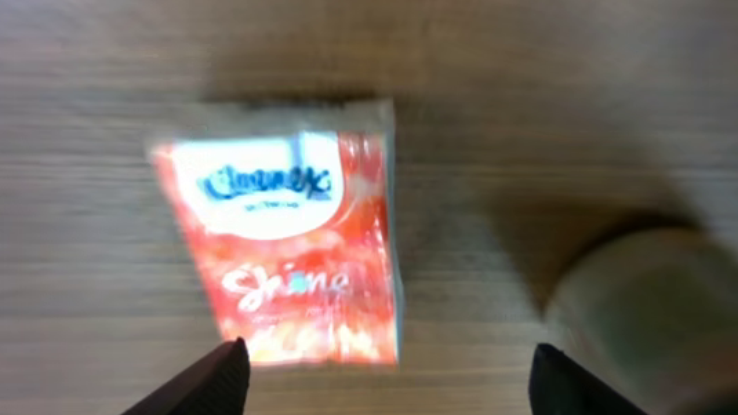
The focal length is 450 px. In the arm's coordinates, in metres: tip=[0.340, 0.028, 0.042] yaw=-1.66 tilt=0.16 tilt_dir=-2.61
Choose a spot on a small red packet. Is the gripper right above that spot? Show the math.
Small red packet: at (277, 195)
Spot straight below the gripper: (378, 275)
Offset right in the image ≈ -0.023 m
Offset up in the image ≈ 0.027 m
Image right, in the arm's axes = (cos(yaw), sin(yaw)) = (cos(-1.66), sin(-1.66)) = (-0.089, -0.996)
Image up, in the arm's axes = (-sin(yaw), cos(yaw)) = (0.996, -0.089)
Move = offset right * image right + offset up * image up = -0.023 * (-0.089, -0.996) + 0.027 * (0.996, -0.089) = (0.029, 0.021) m
New position = tip + move = (0.340, 0.028) + (0.029, 0.021) = (0.369, 0.049) m
Distance to move = sqrt(0.029^2 + 0.021^2) = 0.036 m
Lined up (within 0.02 m)? 0.036 >= 0.02, so no
